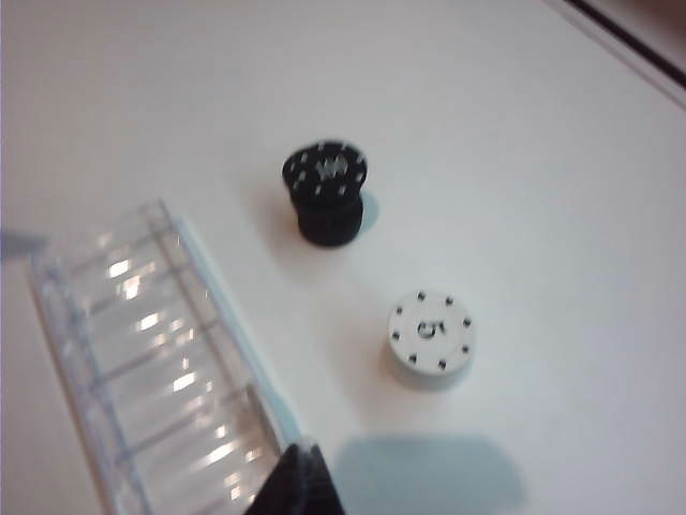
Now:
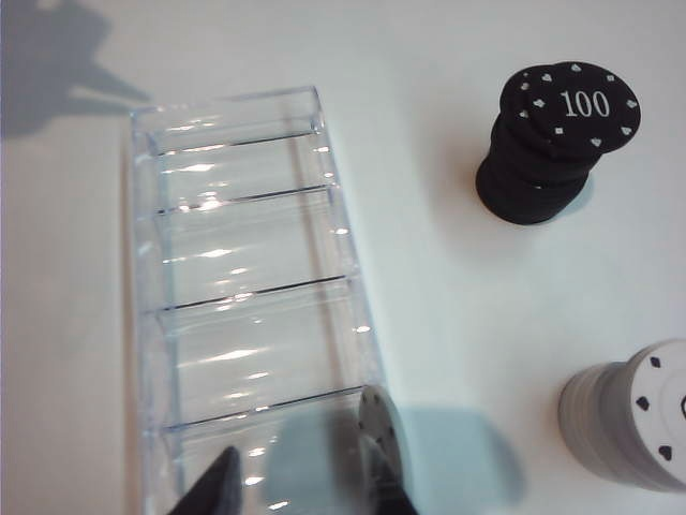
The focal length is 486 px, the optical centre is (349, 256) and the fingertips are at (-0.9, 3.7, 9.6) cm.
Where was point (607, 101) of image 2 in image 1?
[343, 163]
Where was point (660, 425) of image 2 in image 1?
[408, 344]
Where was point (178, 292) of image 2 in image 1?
[102, 370]
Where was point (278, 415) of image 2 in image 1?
[196, 424]
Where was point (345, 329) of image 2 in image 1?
[230, 354]
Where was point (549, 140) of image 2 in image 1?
[315, 197]
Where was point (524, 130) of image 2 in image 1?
[299, 195]
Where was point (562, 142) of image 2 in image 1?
[322, 197]
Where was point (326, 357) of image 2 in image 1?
[221, 377]
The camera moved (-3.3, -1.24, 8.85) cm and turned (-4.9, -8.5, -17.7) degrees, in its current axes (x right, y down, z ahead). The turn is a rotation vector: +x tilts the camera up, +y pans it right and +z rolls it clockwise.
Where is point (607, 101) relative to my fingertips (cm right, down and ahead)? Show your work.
In image 1: (343, 163)
Lens distortion: small
Without the rotation = (343, 163) rotated by (4.9, 8.5, 17.7) degrees = (451, 132)
Disparity in x = 451 − 607 = -156 px
Pixels from centre = 451 − 349 = 102 px
Depth = (focal length × move right − pixels from centre × move ahead) ÷ disparity = (486 × (-3.3) − 102 × 8.85) ÷ (-156) = (-1603.8 − 902.7) ÷ (-156) = -2506.5 ÷ (-156) = 16.1 cm
Right of the camera = (x − centre x) × depth ÷ focal length = (607 − 349) × 16.1 ÷ 486 = 8.5 cm
Down from the camera = (y − centre y) × depth ÷ focal length = (101 − 256) × 16.1 ÷ 486 = -5.1 cm
From the fingertips = (right, down, depth) − fingertips = (8.5, -5.1, 16.1) − (-0.9, 3.7, 9.6) = (9.4, -8.8, 6.5) cm
Between the fingers? no
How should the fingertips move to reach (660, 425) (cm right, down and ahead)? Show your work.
In image 1: (408, 344)
Lens distortion: small
Without the rotation = (408, 344) rotated by (4.9, 8.5, 17.7) degrees = (457, 329)
Disparity in x = 457 − 660 = -203 px
Pixels from centre = 457 − 349 = 108 px
Depth = (focal length × move right − pixels from centre × move ahead) ÷ disparity = (486 × (-3.3) − 108 × 8.85) ÷ (-203) = (-1603.8 − 955.8) ÷ (-203) = -2559.6 ÷ (-203) = 12.6 cm
Right of the camera = (x − centre x) × depth ÷ focal length = (660 − 349) × 12.6 ÷ 486 = 8.1 cm
Down from the camera = (y − centre y) × depth ÷ focal length = (425 − 256) × 12.6 ÷ 486 = 4.4 cm
From the fingertips = (right, down, depth) − fingertips = (8.1, 4.4, 12.6) − (-0.9, 3.7, 9.6) = (9.0, 0.7, 3.0) cm
Between the fingers? no
